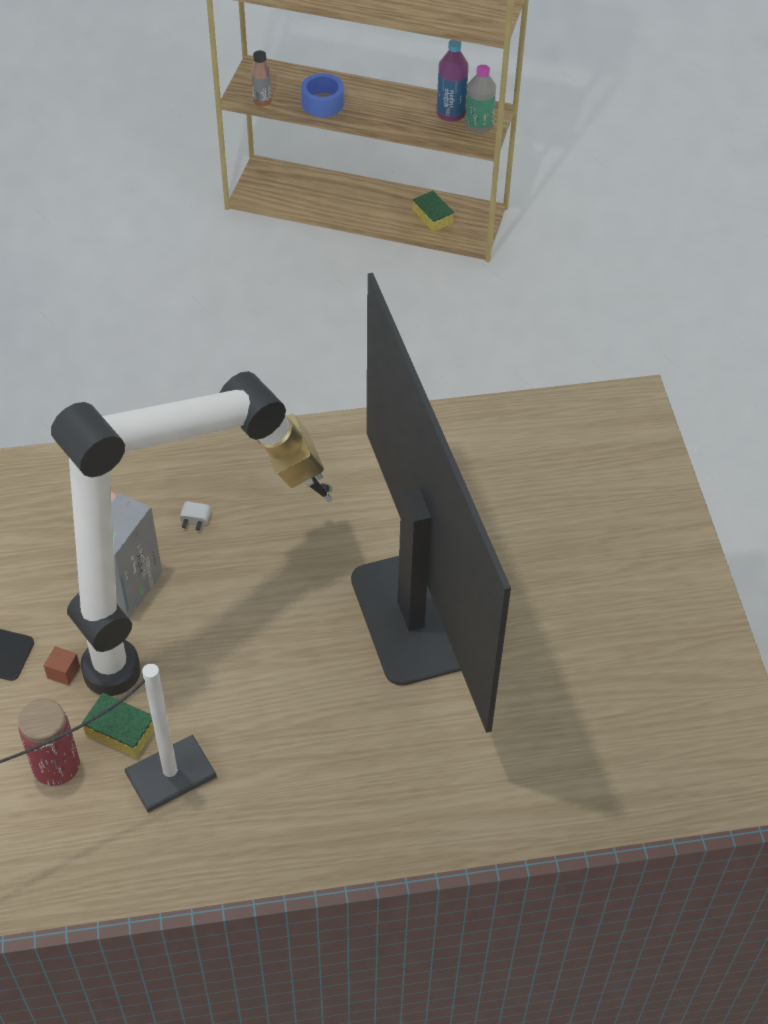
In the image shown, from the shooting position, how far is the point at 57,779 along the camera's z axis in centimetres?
217.6

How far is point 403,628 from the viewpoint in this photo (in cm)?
234.9

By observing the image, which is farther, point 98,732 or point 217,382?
point 217,382

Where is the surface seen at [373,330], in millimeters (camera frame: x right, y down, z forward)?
(-15, -255, 2222)

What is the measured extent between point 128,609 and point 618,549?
0.755 m

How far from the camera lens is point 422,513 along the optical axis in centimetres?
214.0

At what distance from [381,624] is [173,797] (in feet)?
1.325

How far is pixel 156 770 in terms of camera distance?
2.195m

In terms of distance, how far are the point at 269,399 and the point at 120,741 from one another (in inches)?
20.74

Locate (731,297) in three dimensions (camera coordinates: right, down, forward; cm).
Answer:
(84.0, -51.8, 382.7)

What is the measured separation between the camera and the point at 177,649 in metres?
2.333

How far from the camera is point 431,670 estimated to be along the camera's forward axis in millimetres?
2305

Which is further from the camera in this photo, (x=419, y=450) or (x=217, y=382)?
(x=217, y=382)

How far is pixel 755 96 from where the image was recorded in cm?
429.5

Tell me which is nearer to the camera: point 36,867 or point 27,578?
point 36,867

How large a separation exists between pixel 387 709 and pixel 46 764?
484 millimetres

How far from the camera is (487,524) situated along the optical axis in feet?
8.138
